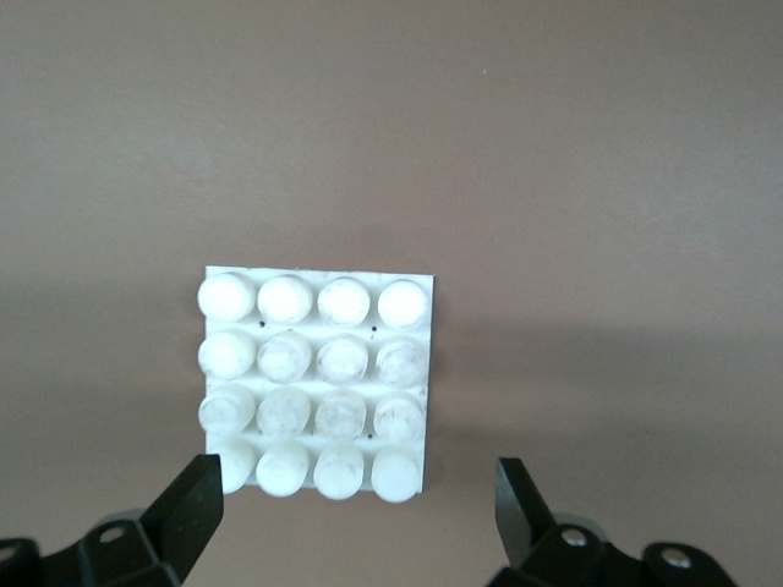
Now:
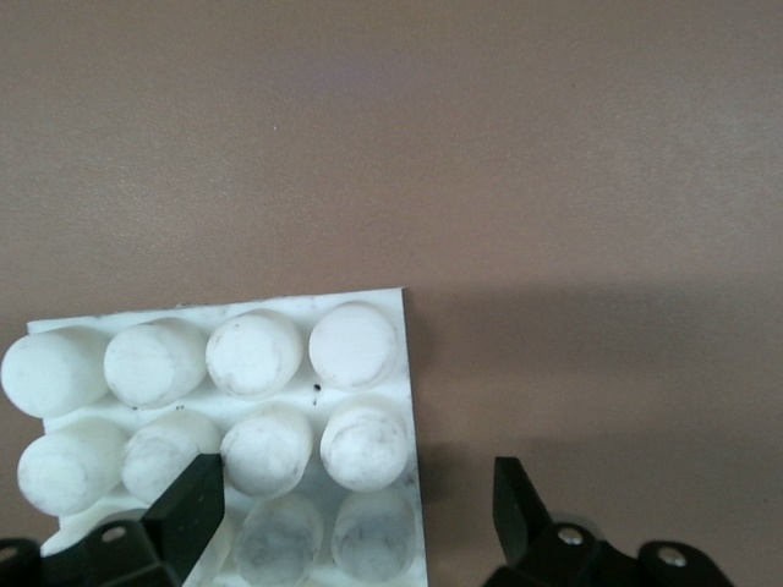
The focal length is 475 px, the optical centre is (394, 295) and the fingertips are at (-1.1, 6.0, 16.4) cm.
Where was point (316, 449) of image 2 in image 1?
[370, 364]
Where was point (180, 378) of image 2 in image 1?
[302, 310]
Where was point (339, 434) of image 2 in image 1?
[389, 354]
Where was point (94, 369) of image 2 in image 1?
[249, 299]
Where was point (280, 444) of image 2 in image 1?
[354, 355]
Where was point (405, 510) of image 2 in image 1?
[419, 408]
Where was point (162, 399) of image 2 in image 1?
[290, 320]
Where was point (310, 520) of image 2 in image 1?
[362, 404]
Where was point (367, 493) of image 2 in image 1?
[400, 390]
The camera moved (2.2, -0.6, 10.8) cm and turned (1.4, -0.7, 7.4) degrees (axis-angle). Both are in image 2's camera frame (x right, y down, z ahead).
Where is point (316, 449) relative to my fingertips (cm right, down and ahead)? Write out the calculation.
Match in image 1: (370, 364)
Lens distortion: small
Without the rotation = (370, 364) rotated by (-1.4, 0.7, -7.4) degrees = (386, 378)
Disparity in y = 378 - 449 = -71 px
Pixels from centre = 378 - 295 = 83 px
Depth = (focal length × move down - pixels from centre × move ahead) / disparity = (475 × (-0.6) - 83 × 10.8) / (-71) = (-285 - 896.4) / (-71) = -1181.4 / (-71) = 16.6 cm
Right of the camera = (x - centre x) × depth / focal length = (316 - 394) × 16.6 / 475 = -2.7 cm
Down from the camera = (y - centre y) × depth / focal length = (449 - 295) × 16.6 / 475 = 5.4 cm
Offset = (right, down, depth) - fingertips = (-2.7, 5.4, 16.6) - (-1.1, 6.0, 16.4) = (-1.6, -0.6, 0.2) cm
Between the fingers? yes
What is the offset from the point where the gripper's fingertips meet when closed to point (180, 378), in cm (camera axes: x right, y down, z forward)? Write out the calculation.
Match in image 1: (302, 310)
Lens distortion: small
Without the rotation = (302, 310) rotated by (-1.4, 0.7, -7.4) degrees = (311, 333)
Disparity in x = 311 - 180 = 131 px
Pixels from centre = 311 - 394 = -83 px
Depth = (focal length × move right - pixels from centre × move ahead) / disparity = (475 × 2.2 - (-83) × 10.8) / 131 = (1045 - (-896.4)) / 131 = 1941.4 / 131 = 14.8 cm
Right of the camera = (x - centre x) × depth / focal length = (180 - 394) × 14.8 / 475 = -6.7 cm
Down from the camera = (y - centre y) × depth / focal length = (378 - 295) × 14.8 / 475 = 2.6 cm
Offset = (right, down, depth) - fingertips = (-6.7, 2.6, 14.8) - (-1.1, 6.0, 16.4) = (-5.6, -3.4, -1.6) cm
Between the fingers? no
